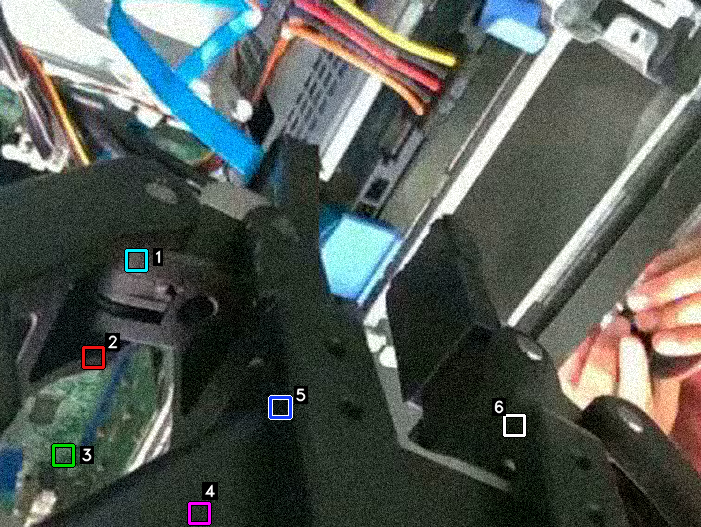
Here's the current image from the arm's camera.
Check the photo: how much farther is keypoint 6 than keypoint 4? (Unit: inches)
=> About 1.2 in.
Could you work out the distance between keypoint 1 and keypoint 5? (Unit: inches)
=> Straight line: 1.3 in.
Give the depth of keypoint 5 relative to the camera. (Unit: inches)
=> 3.2 in or so.
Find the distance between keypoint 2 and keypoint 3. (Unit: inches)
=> It comes to 14.7 in.
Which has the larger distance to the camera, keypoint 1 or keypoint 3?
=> Keypoint 3 is deeper.
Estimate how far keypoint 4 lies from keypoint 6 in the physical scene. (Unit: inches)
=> Approximately 1.8 in.
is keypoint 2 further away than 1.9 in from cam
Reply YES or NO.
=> YES
